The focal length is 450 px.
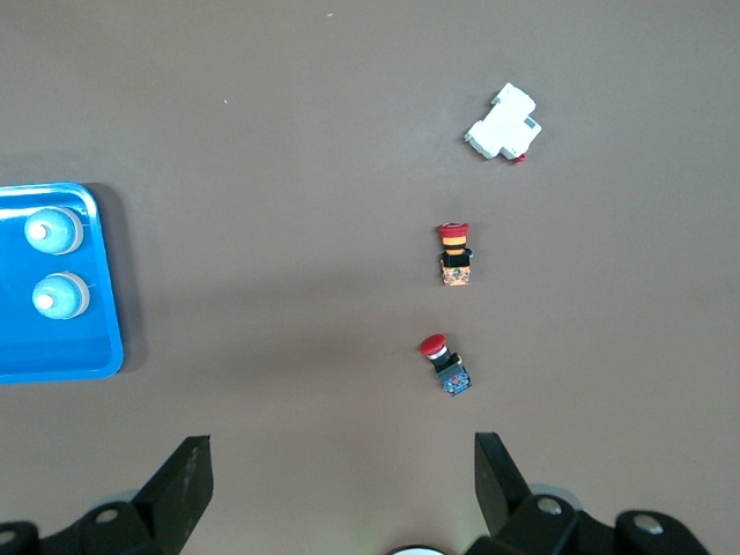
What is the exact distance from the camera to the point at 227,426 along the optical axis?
0.646 m

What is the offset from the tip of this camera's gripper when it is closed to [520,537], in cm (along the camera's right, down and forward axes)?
(4.2, -0.6, -7.1)

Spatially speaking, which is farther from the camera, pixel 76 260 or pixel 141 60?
pixel 76 260

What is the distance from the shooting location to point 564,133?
55.6cm

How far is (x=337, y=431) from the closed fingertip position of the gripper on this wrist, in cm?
50.5

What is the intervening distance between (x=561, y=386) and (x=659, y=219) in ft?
0.837

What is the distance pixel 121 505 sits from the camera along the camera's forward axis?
108 millimetres

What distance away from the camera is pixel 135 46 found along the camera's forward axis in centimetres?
55.6

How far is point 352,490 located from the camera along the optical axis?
659 mm

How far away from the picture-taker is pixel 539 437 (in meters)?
0.633

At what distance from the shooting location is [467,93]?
21.74 inches

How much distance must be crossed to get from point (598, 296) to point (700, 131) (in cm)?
23.6

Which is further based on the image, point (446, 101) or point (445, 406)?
point (445, 406)

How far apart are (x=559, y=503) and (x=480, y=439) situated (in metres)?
0.036

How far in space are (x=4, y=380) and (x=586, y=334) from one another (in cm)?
80.1

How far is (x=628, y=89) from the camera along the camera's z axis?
0.545 metres

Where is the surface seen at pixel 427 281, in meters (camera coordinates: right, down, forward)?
(0.073, 0.003, 0.597)

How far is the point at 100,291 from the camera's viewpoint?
613 mm

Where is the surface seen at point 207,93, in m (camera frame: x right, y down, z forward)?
(-0.209, -0.236, 0.563)

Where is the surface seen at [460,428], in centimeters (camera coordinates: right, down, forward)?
(12.5, 21.2, 63.4)

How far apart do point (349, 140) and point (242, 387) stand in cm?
37.2

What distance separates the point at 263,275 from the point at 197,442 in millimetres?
476

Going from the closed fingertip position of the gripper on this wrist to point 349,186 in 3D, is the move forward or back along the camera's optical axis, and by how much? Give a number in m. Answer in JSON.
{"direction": "forward", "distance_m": 0.415}

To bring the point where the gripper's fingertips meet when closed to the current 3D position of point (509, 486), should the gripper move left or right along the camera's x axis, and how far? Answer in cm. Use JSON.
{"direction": "right", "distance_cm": 4.6}
